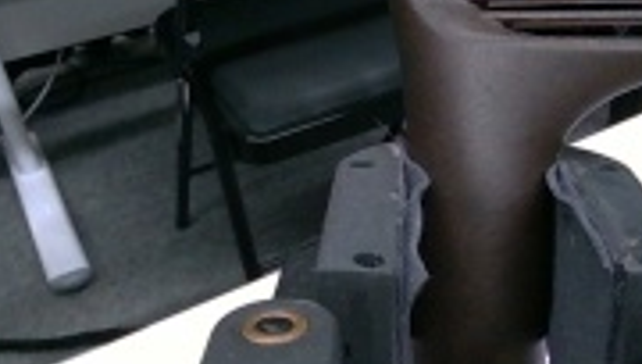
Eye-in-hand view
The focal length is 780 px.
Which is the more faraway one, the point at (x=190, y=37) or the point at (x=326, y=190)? The point at (x=326, y=190) is the more distant one.
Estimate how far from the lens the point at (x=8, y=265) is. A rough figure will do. About 1.5 m.
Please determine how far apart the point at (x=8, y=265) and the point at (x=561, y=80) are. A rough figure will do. It comes to 1.5 m.
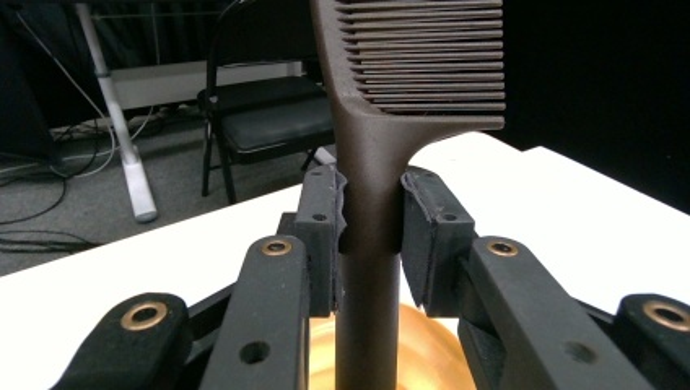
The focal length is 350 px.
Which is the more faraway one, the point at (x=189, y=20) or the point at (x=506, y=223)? The point at (x=189, y=20) is the more distant one.
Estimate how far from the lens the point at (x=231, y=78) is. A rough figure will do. About 1.2 m.
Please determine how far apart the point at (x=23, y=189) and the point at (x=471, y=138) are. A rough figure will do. It comes to 1.6 m.
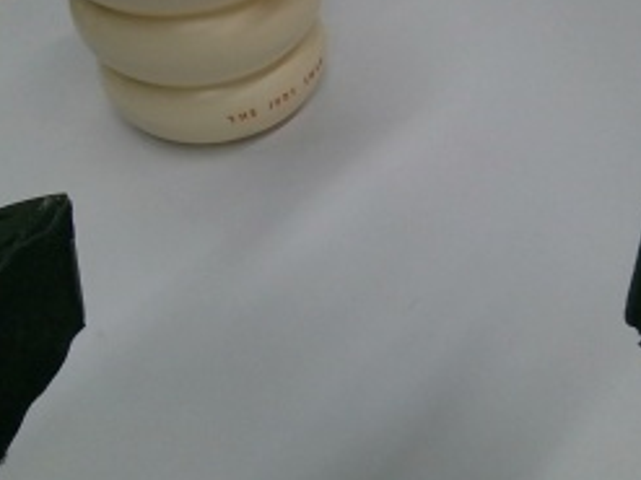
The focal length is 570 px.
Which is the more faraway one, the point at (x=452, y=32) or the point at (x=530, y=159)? The point at (x=452, y=32) is the more distant one.
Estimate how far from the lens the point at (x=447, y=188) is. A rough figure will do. About 0.2 m.
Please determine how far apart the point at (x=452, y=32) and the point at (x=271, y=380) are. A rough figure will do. It comes to 0.2 m.
